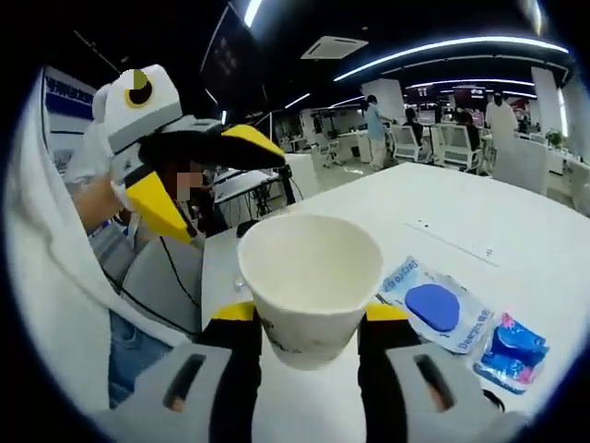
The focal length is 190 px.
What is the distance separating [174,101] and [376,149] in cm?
387.9

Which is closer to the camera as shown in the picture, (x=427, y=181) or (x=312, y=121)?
(x=427, y=181)

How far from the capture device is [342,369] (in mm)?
203

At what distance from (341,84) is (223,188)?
213.69 inches

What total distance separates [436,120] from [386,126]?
0.991m

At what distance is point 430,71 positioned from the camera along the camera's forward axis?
9.967ft

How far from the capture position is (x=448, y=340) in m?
0.174

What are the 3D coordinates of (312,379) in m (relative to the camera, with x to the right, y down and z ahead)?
(0.010, 0.227, 0.196)

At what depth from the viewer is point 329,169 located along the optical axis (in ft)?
14.773

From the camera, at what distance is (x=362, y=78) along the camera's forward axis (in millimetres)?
4342

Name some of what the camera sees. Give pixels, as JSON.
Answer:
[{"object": "table", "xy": [516, 208]}]

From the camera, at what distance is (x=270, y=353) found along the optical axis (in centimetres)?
24.9

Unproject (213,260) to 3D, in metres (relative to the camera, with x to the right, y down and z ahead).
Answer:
(-0.288, 0.142, 0.547)

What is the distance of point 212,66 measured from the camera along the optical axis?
60.4 cm

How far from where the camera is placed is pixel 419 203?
0.571 m

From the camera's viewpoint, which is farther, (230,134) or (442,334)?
(442,334)

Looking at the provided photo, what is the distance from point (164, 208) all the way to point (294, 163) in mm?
2186
